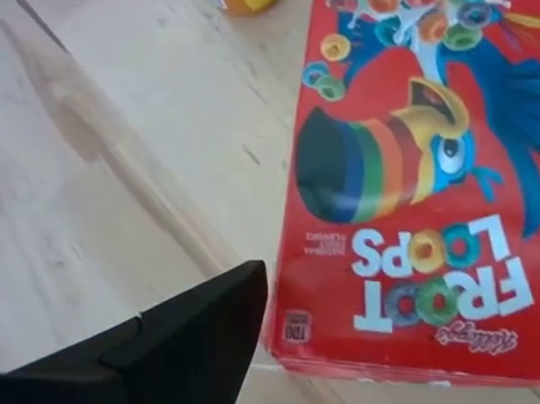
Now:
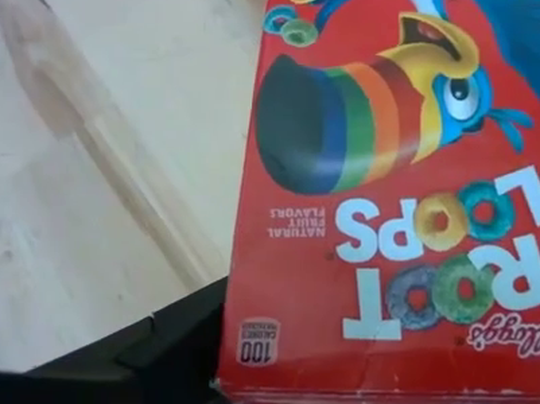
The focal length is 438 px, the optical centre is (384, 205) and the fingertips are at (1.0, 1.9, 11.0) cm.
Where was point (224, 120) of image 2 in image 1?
[224, 135]
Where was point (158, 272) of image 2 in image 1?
[182, 265]
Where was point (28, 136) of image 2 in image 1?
[62, 161]
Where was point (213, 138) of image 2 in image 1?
[216, 150]
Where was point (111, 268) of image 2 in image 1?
[143, 265]
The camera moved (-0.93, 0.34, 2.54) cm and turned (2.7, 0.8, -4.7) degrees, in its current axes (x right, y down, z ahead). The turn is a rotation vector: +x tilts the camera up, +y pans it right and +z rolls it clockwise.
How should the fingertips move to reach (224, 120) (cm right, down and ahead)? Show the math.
Match in image 1: (224, 135)
Lens distortion: small
Without the rotation = (224, 135) rotated by (-2.7, -0.8, 4.7) degrees = (224, 143)
Disparity in y = 143 - 120 = 23 px
Pixels from centre = 143 - 205 = -62 px
Depth = (focal length × move down - pixels from centre × move ahead) / disparity = (438 × 0.34 - (-62) × 2.54) / 23 = (148.92 - (-157.48)) / 23 = 306.4 / 23 = 13.3 cm
Right of the camera = (x - centre x) × depth / focal length = (224 - 384) × 13.3 / 438 = -4.9 cm
Down from the camera = (y - centre y) × depth / focal length = (120 - 205) × 13.3 / 438 = -2.6 cm
Offset = (right, down, depth) - fingertips = (-4.9, -2.6, 13.3) - (1.0, 1.9, 11.0) = (-5.9, -4.5, 2.3) cm
Would the fingertips close on that exact spot? no
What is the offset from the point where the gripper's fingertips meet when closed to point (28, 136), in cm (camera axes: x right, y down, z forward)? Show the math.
Match in image 1: (62, 161)
Lens distortion: small
Without the rotation = (62, 161) rotated by (-2.7, -0.8, 4.7) degrees = (58, 155)
Disparity in x = 58 - 28 = 30 px
Pixels from centre = 58 - 384 = -326 px
Depth = (focal length × move right - pixels from centre × move ahead) / disparity = (438 × (-0.93) - (-326) × 2.54) / 30 = (-407.34 - (-828.04)) / 30 = 420.7 / 30 = 14.0 cm
Right of the camera ≈ -11.6 cm
Down from the camera ≈ -2.2 cm
Offset = (right, down, depth) - fingertips = (-11.6, -2.2, 14.0) - (1.0, 1.9, 11.0) = (-12.6, -4.1, 3.0) cm
Would the fingertips close on that exact spot? no
